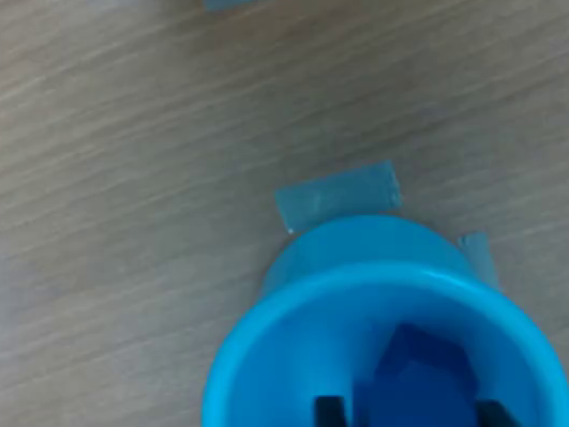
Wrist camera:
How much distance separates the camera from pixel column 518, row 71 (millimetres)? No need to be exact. 221
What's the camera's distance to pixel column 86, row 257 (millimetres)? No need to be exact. 253
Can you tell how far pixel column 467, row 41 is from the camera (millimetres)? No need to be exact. 220
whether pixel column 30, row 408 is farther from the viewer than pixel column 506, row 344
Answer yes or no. yes
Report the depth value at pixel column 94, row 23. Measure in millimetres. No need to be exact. 226
